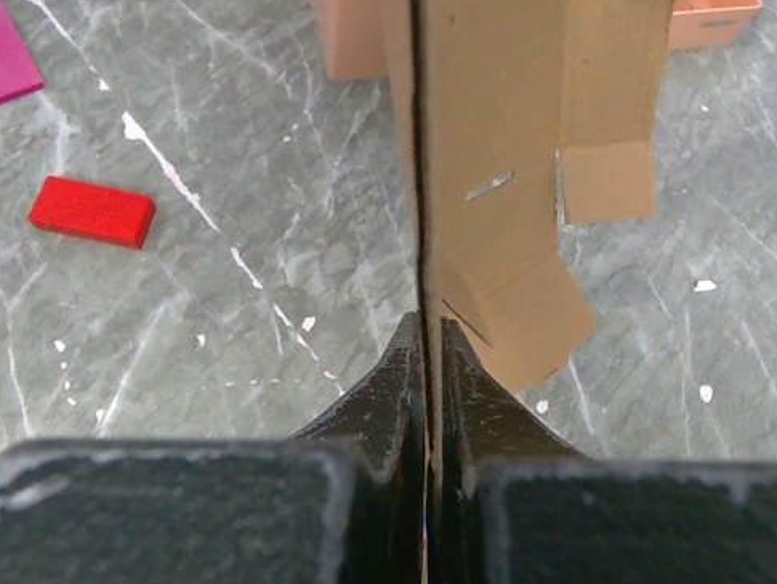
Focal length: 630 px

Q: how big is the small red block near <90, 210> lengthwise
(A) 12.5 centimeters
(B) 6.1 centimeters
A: B
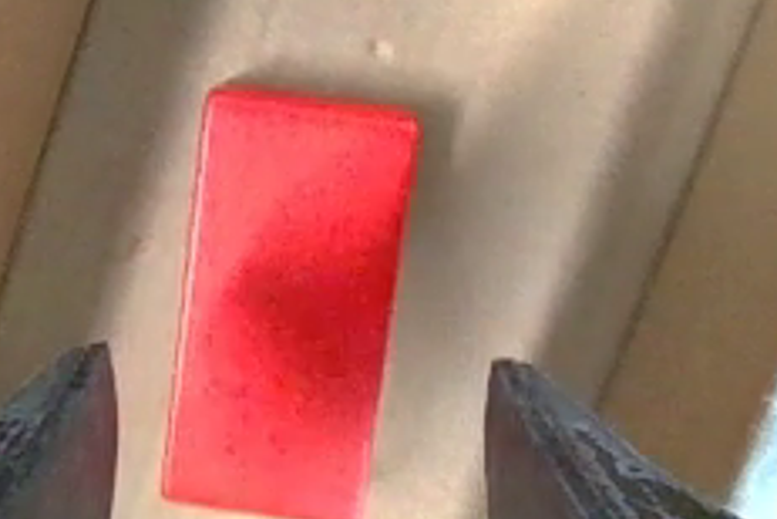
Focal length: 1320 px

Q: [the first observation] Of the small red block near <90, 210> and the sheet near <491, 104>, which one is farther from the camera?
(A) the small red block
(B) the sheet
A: A
